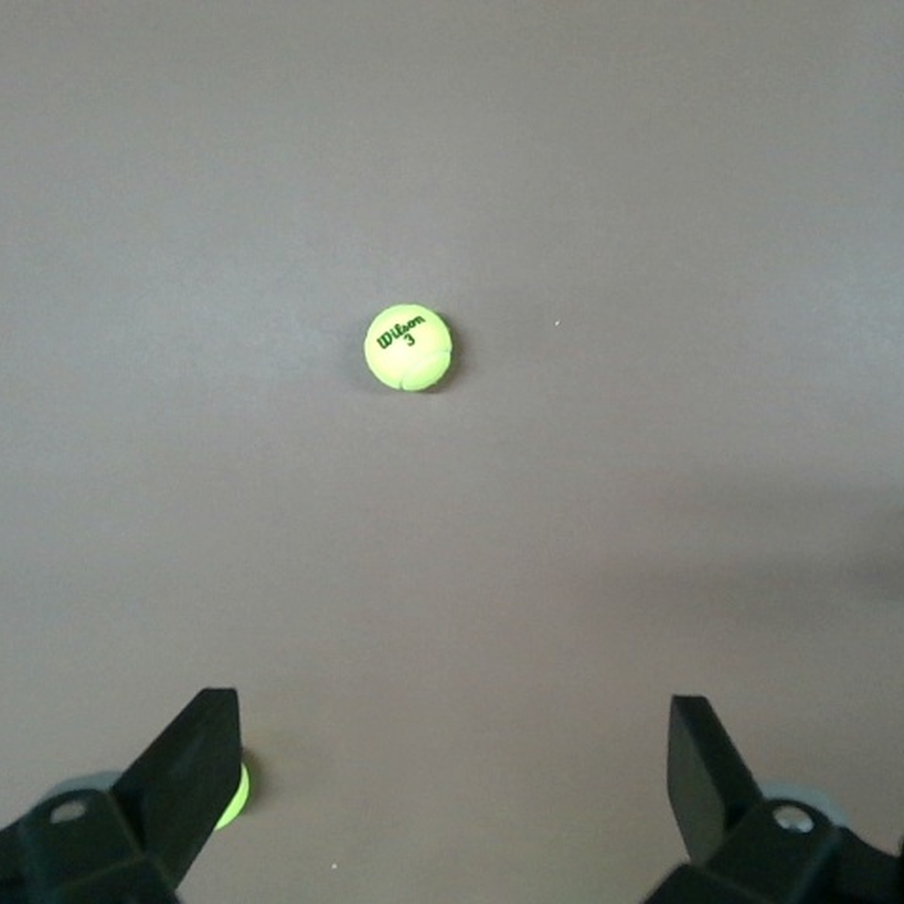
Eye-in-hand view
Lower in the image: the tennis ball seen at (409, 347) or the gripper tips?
the gripper tips

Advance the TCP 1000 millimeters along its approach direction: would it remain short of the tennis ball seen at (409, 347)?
no

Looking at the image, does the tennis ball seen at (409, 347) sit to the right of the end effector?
no

